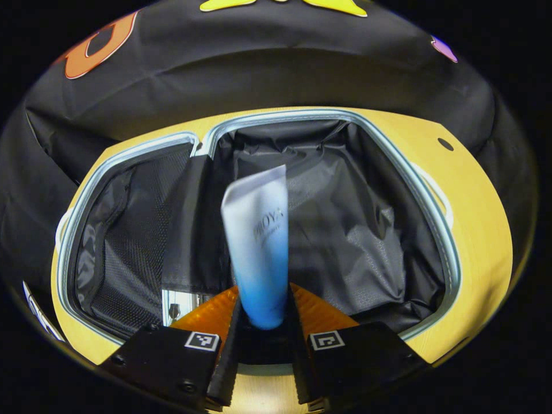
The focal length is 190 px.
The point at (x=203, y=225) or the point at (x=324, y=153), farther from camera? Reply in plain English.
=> Between the point at (x=324, y=153) and the point at (x=203, y=225), the one that lies farther from the camera is the point at (x=324, y=153).
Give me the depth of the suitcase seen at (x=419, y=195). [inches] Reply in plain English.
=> From where the picture was taken, the suitcase seen at (x=419, y=195) is about 6 inches away.
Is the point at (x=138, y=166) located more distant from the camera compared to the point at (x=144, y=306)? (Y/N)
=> Y
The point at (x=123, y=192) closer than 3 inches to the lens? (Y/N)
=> N
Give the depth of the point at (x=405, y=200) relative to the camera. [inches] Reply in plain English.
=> The z-distance from the camera to the point at (x=405, y=200) is 6 inches.
